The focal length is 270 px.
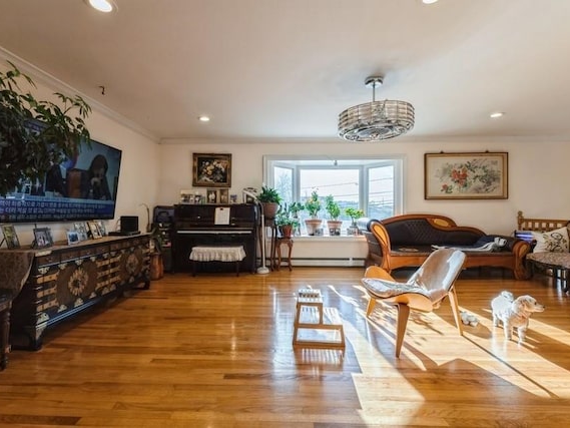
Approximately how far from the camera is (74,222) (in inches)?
116

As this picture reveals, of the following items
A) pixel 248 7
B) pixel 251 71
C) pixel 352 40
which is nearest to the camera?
pixel 248 7

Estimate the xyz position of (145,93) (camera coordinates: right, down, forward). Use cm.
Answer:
(-159, -137, 305)

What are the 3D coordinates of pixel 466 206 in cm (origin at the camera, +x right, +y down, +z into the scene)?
(326, -13, 495)

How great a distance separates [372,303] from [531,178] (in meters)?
4.42

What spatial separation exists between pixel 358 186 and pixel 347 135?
107 inches

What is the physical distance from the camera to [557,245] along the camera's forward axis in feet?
13.1

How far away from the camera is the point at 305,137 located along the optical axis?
194 inches

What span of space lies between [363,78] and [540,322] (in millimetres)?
2890

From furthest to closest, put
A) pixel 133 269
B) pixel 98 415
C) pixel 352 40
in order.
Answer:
pixel 133 269, pixel 352 40, pixel 98 415

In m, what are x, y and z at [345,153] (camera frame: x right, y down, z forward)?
(1.10, -1.11, 5.03)

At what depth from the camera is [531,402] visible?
1541 mm

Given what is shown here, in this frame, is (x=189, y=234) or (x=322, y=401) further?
(x=189, y=234)

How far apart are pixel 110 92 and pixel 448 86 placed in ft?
12.2

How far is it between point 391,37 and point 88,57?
99.6 inches

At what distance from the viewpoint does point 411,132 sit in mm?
4634

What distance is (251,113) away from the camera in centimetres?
369

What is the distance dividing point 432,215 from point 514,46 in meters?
3.12

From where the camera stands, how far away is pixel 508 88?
9.82 ft

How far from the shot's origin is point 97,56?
7.55 ft

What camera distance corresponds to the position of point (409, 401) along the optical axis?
60.3 inches

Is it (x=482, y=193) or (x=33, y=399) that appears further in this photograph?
(x=482, y=193)
